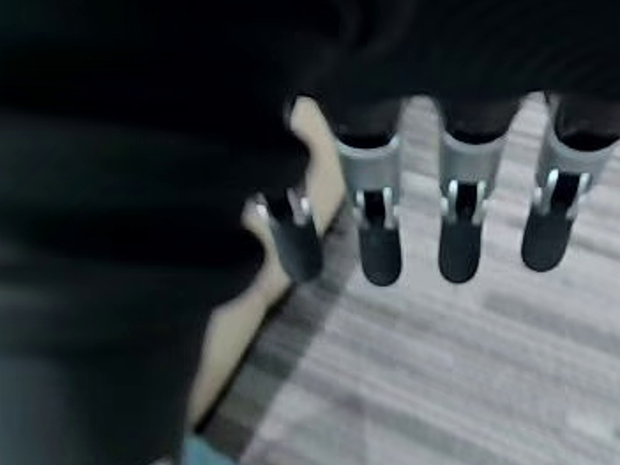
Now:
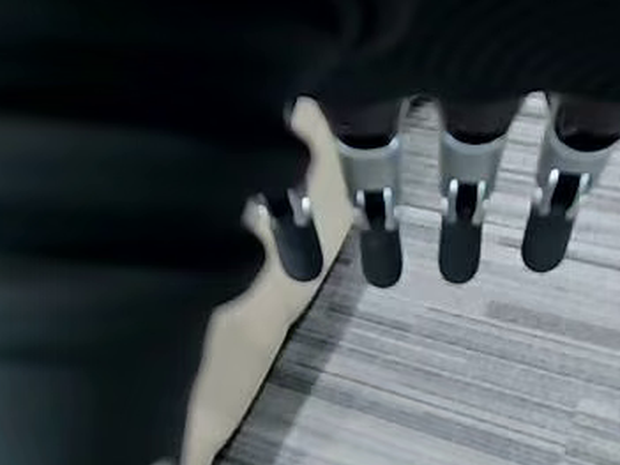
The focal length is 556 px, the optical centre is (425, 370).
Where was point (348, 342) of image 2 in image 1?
[333, 325]
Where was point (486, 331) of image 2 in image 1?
[479, 326]
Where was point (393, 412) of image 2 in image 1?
[369, 410]
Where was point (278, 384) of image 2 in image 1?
[255, 366]
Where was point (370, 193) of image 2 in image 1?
on the gripper
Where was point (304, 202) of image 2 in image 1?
on the gripper
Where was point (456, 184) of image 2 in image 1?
on the gripper
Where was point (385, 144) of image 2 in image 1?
on the gripper
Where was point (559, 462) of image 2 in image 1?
out of view
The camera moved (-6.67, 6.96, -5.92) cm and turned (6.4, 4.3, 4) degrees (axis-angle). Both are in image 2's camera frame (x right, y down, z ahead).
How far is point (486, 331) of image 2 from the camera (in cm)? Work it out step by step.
In image 1: (479, 326)
Lens distortion: small
With the camera's turn undone = (479, 326) rotated by (-6.4, -4.3, -4) degrees = (436, 386)
Disparity in y = 386 - 331 = 55 px
Pixels from centre = 386 - 370 = 16 px
Depth = (focal length · move down - pixels from centre · move ahead) / disparity = (556 · 6.96 - 16 · (-5.92)) / 55 = (3869.76 - (-94.72)) / 55 = 3964.48 / 55 = 72.1 cm
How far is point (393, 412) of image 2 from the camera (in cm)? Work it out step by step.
In image 1: (369, 410)
Lens distortion: small
With the camera's turn undone = (369, 410) rotated by (-6.4, -4.3, -4) degrees = (330, 479)
Disparity in y = 479 - 412 = 67 px
Pixels from centre = 479 - 370 = 109 px
Depth = (focal length · move down - pixels from centre · move ahead) / disparity = (556 · 6.96 - 109 · (-5.92)) / 67 = (3869.76 - (-645.28)) / 67 = 4515.04 / 67 = 67.4 cm
